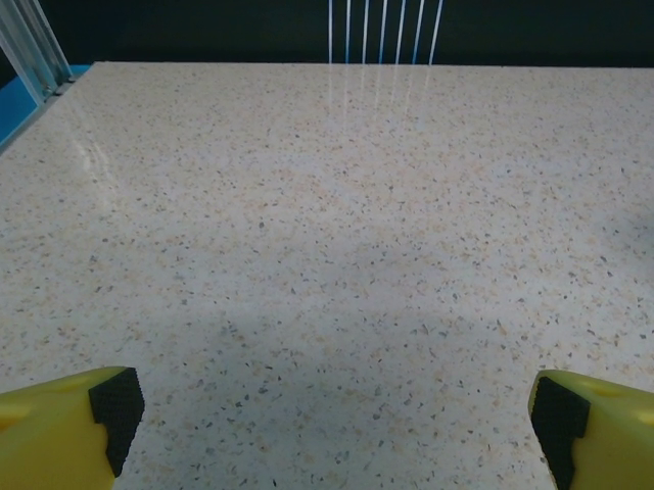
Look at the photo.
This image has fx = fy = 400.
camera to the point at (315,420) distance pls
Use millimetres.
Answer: 176 millimeters
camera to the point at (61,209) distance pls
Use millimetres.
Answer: 272 millimeters
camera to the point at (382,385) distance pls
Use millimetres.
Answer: 187 millimeters
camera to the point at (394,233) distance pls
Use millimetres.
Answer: 254 millimeters
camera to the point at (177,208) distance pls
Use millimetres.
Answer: 271 millimeters
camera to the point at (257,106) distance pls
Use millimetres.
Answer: 365 millimeters
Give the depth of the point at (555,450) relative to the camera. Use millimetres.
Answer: 84 millimeters
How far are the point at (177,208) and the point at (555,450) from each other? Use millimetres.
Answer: 250 millimeters
